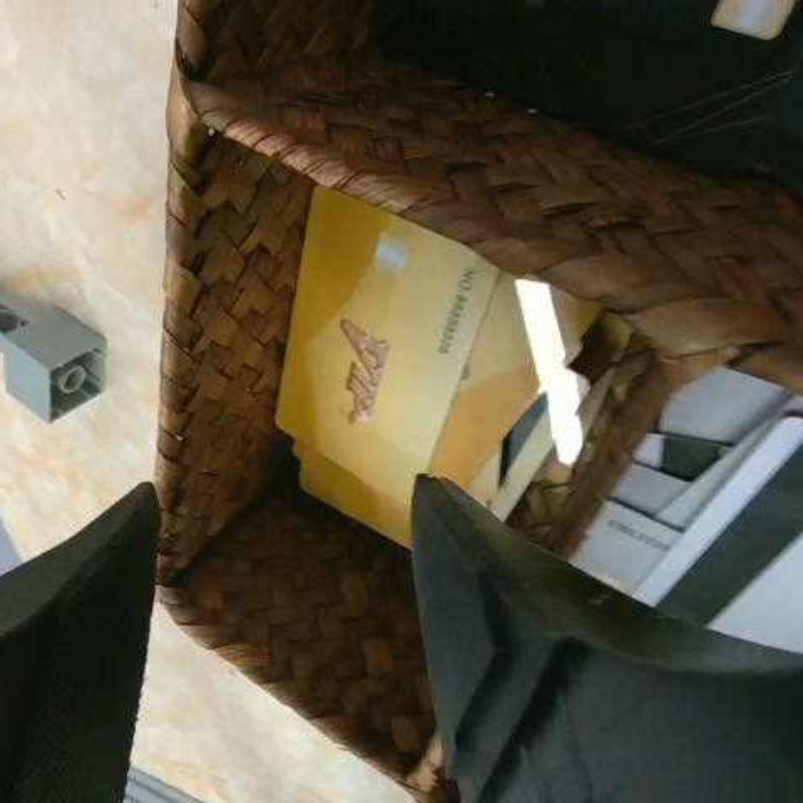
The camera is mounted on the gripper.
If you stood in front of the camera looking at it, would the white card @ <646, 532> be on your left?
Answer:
yes
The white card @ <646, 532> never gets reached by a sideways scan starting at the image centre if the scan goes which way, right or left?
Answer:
left
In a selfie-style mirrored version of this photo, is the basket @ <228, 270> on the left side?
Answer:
no
